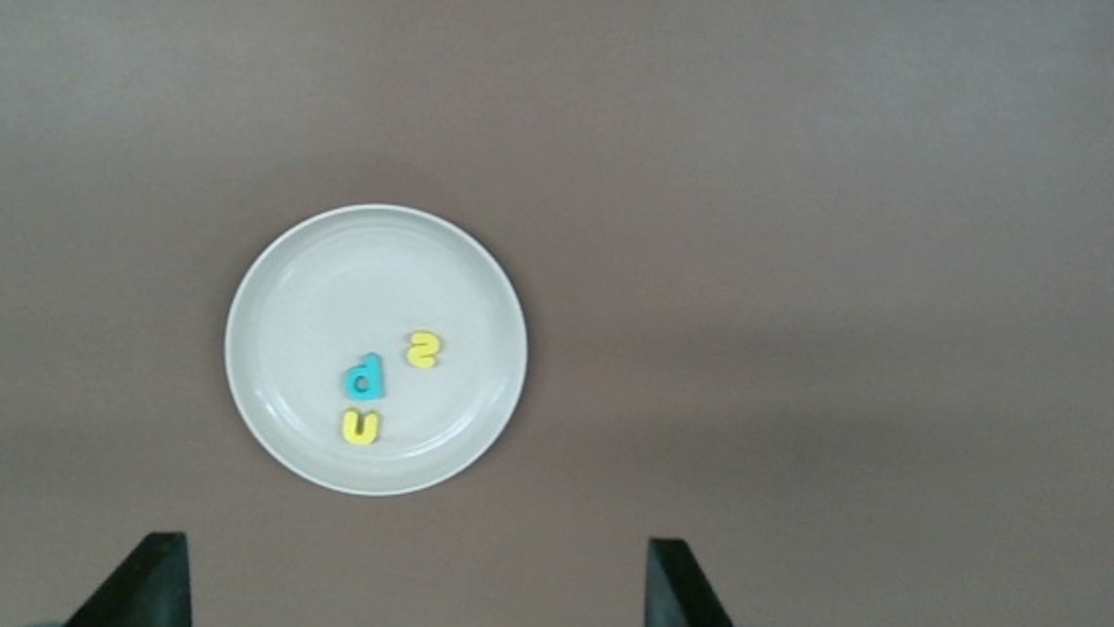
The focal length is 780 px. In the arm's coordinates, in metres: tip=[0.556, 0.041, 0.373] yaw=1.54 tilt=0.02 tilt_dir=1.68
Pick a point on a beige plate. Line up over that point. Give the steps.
Beige plate: at (471, 272)
Where the gripper would land: (444, 299)
Offset right in the image: about 0.018 m
Offset up in the image: about 0.019 m
Image right, in the arm's axes = (cos(yaw), sin(yaw)) = (cos(1.54), sin(1.54)) = (0.031, 1.000)
Image up, in the arm's axes = (-sin(yaw), cos(yaw)) = (-1.000, 0.031)
Move = offset right * image right + offset up * image up = 0.018 * (0.031, 1.000) + 0.019 * (-1.000, 0.031) = (-0.018, 0.019) m
New position = tip + move = (0.556, 0.041) + (-0.018, 0.019) = (0.538, 0.060) m
Distance to move = sqrt((-0.018)^2 + 0.019^2) = 0.026 m
Lined up before the move (within 0.02 m)? 0.026 >= 0.02, so no
